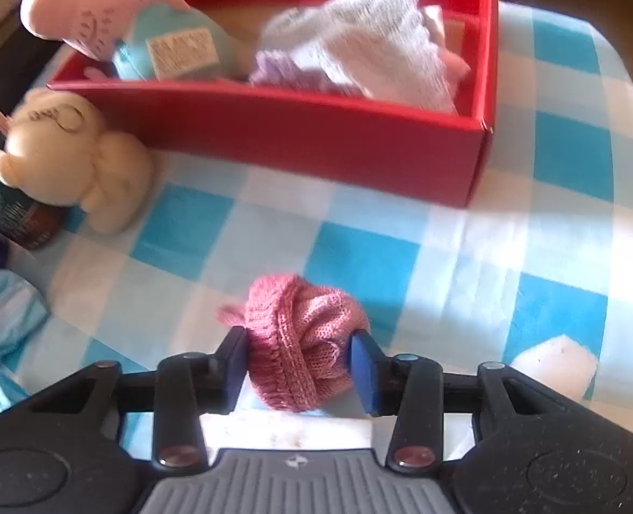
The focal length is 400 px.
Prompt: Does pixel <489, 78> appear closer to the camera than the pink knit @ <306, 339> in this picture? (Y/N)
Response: N

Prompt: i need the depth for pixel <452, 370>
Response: 17.9 centimetres.

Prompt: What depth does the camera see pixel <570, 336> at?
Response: The camera is 17.2 centimetres from pixel <570, 336>.

